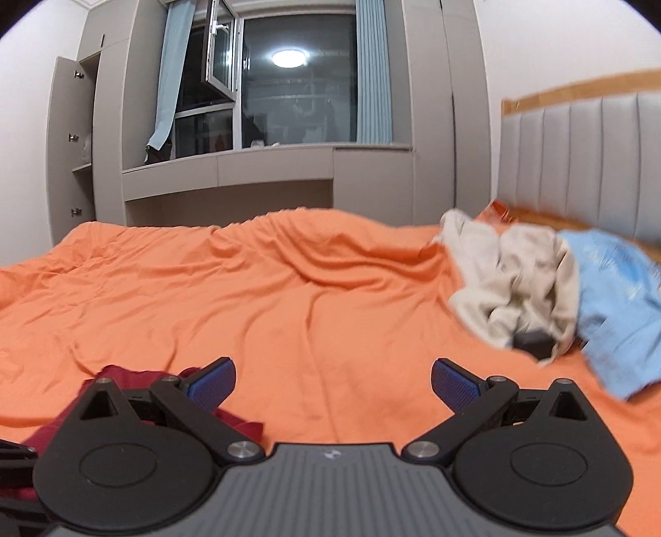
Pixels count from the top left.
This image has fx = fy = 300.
[request] Work out how far the point at x=207, y=76 is from the camera's viewpoint.
[reply] approx. 150.0 cm
[request] Now find how far the point at x=298, y=428 is from the point at x=144, y=198.
[reply] approx. 201.1 cm
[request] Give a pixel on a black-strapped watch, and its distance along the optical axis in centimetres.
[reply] no black-strapped watch in view
[request] Give the pixel coordinates of a red garment.
[reply] x=124, y=380
[request] How far does the camera sit from the grey padded headboard?
[reply] approx. 70.6 cm
[request] From where the camera is, is the orange cover near x=289, y=289 the more distant one compared to the point at x=101, y=395? Reply YES or NO.
[reply] YES
